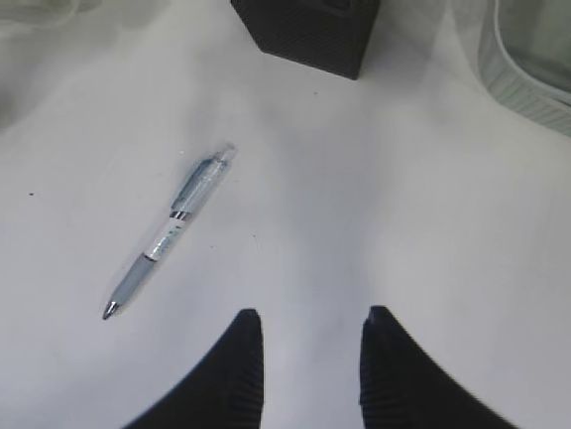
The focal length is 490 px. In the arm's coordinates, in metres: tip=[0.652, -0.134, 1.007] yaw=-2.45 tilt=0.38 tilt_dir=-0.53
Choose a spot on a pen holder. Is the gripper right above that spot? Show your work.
Pen holder: at (317, 34)
Where the gripper would land: (345, 233)
Error right in the picture: about -0.013 m
Error up in the picture: about 0.117 m
Picture right, in the arm's axes = (cos(yaw), sin(yaw)) = (cos(-2.45), sin(-2.45)) = (-0.770, -0.638)
Picture up, in the arm's axes = (-sin(yaw), cos(yaw)) = (0.638, -0.770)
Move = error right * picture right + error up * picture up = -0.013 * (-0.770, -0.638) + 0.117 * (0.638, -0.770) = (0.085, -0.082) m
New position = tip + move = (0.652, -0.134) + (0.085, -0.082) = (0.737, -0.216) m
Distance to move = sqrt(0.085^2 + (-0.082)^2) = 0.118 m
Lined up (within 0.02 m)? 0.118 >= 0.02, so no
